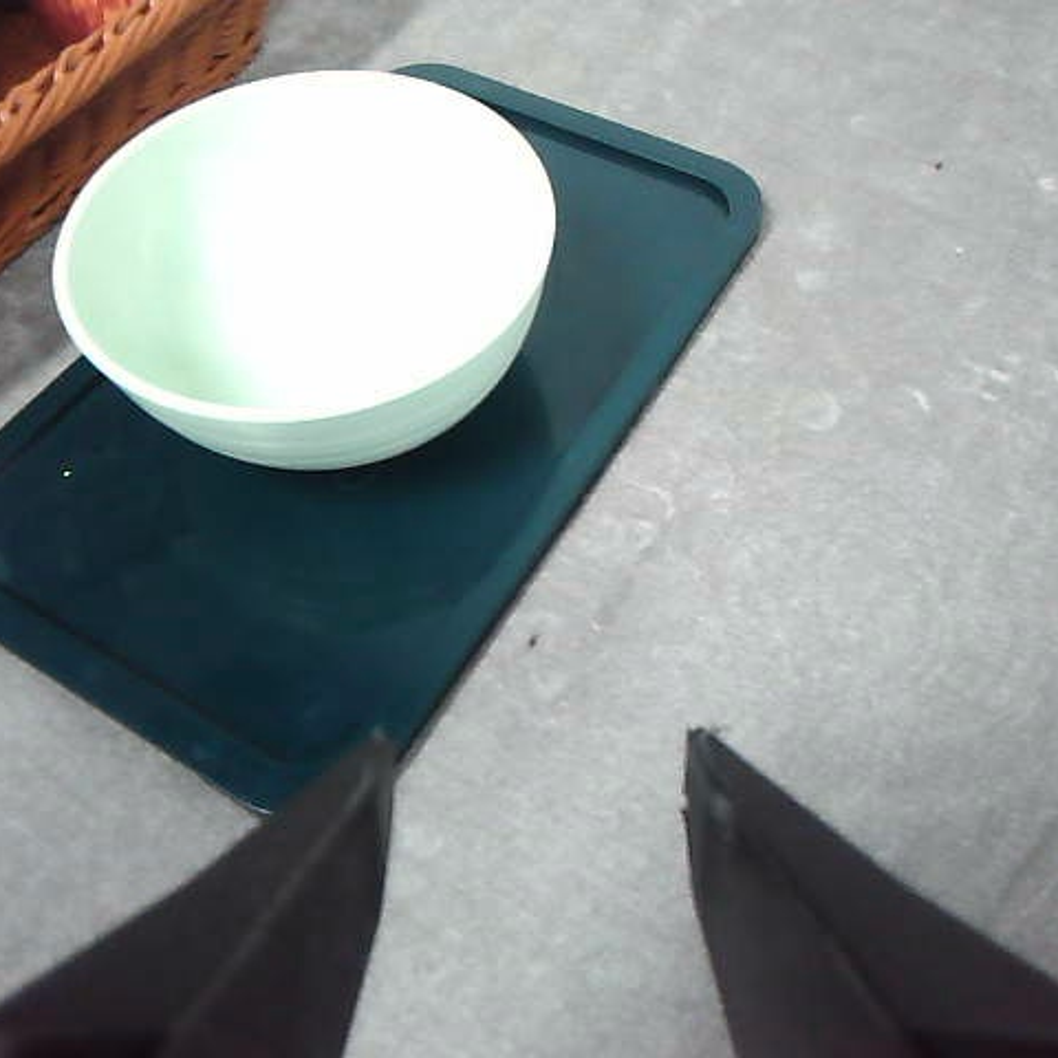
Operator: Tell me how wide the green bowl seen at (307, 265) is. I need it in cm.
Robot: Looks like 12.6 cm.
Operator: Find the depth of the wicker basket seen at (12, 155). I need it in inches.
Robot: Roughly 11.8 in.
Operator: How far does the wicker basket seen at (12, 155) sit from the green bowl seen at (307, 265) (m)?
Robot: Somewhere around 0.091 m.
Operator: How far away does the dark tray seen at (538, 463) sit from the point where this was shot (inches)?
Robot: Maybe 11.7 in.
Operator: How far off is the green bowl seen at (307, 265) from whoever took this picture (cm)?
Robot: 31.8 cm.
